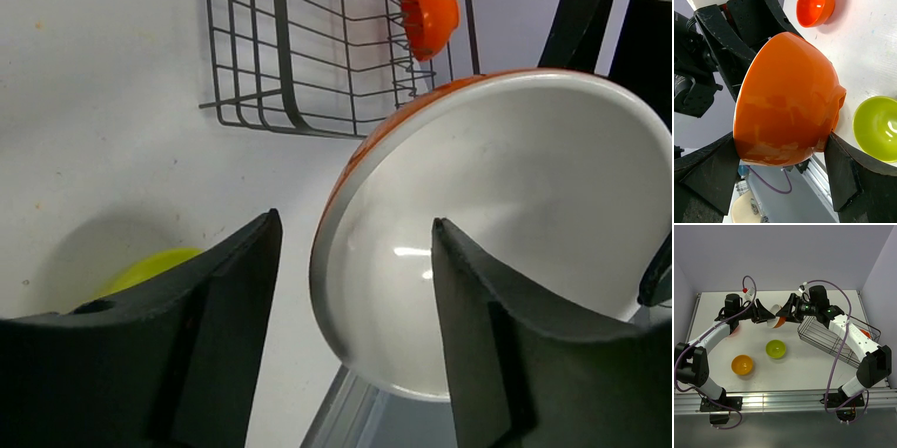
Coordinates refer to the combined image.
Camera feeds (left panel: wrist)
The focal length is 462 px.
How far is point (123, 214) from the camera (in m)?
0.306
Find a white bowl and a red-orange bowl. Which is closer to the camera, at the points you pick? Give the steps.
White bowl: at (529, 192), depth ~ 15.6 cm
Red-orange bowl: at (430, 13), depth ~ 54.3 cm
Depths: 15.6 < 54.3
Answer: white bowl
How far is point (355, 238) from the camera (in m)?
0.139
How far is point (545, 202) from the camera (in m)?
0.157
